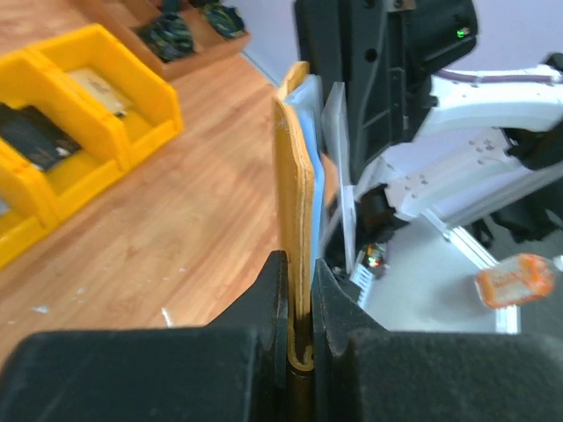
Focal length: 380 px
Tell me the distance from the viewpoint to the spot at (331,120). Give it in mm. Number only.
224

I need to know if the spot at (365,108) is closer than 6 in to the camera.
nope

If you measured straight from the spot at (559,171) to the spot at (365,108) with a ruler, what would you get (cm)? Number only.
75.1

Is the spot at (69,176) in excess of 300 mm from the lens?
yep

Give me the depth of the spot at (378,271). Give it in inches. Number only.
29.3

